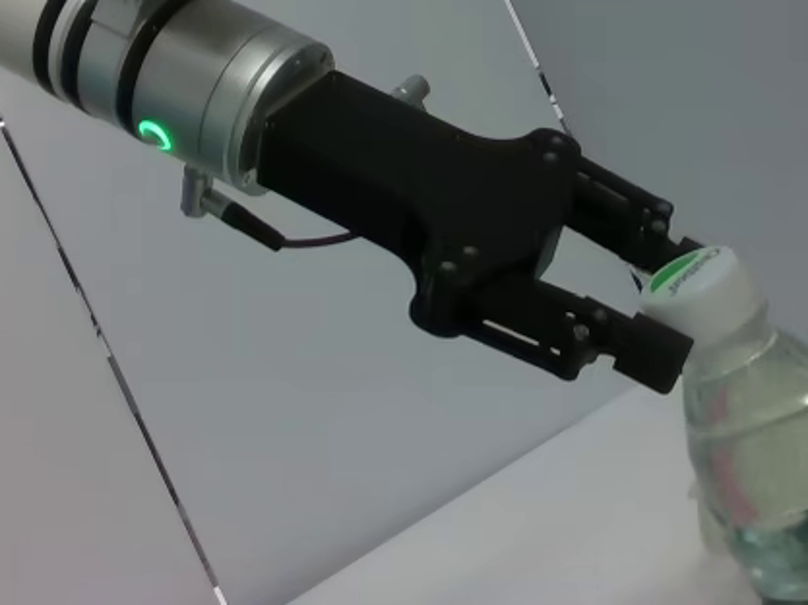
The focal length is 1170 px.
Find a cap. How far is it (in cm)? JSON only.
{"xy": [698, 282], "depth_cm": 37.4}
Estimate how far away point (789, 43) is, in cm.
70.9
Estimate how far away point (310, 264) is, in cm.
89.2
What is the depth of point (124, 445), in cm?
82.8
